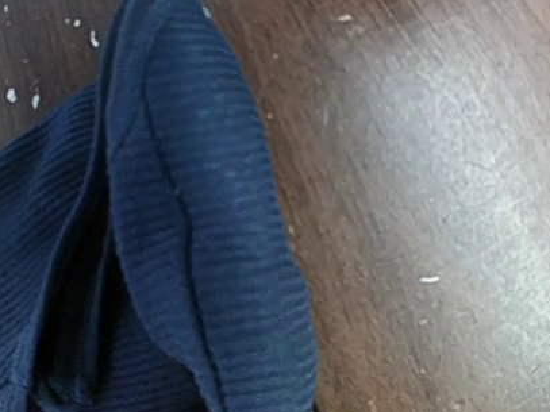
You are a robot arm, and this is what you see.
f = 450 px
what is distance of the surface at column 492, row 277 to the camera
95 mm
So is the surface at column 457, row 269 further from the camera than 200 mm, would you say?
no
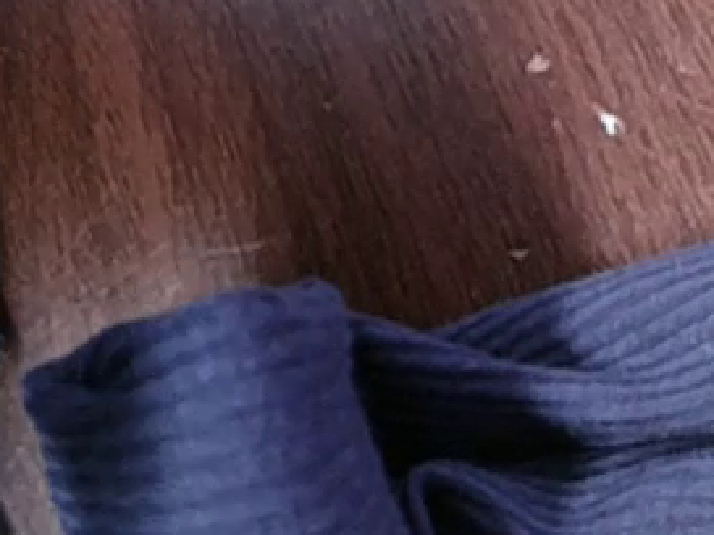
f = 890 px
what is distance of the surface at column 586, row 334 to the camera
86 mm
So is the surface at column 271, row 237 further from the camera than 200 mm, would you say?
no
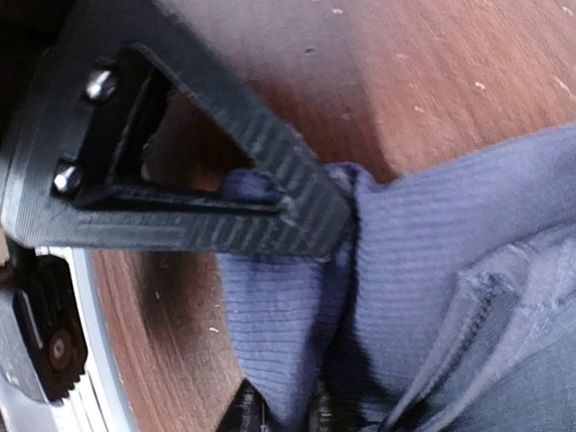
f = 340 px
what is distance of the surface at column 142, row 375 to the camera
143 mm
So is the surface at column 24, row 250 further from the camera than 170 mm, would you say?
no
